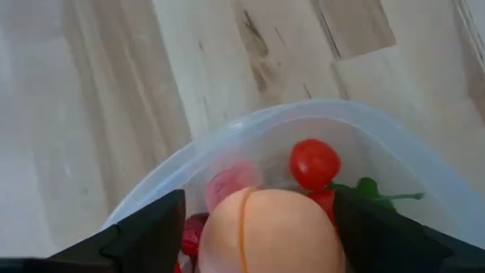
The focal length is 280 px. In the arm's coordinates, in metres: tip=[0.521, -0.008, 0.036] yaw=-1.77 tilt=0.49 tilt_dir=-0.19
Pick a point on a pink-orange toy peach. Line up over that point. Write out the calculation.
Pink-orange toy peach: at (271, 255)
Spot straight below the gripper: (266, 205)
Error right in the image: about 0.000 m
Error up in the image: about -0.015 m
Image right, in the arm's axes = (cos(yaw), sin(yaw)) = (cos(-1.77), sin(-1.77)) = (-0.198, -0.980)
Image up, in the arm's axes = (-sin(yaw), cos(yaw)) = (0.980, -0.198)
Move = error right * image right + error up * image up = 0.000 * (-0.198, -0.980) + (-0.015) * (0.980, -0.198) = (-0.015, 0.003) m
New position = tip + move = (0.521, -0.008) + (-0.015, 0.003) = (0.506, -0.005) m
Length of the move = sqrt((-0.015)^2 + 0.003^2) = 0.015 m
Lined up to begin with (within 0.02 m)? 0.015 < 0.02, so yes
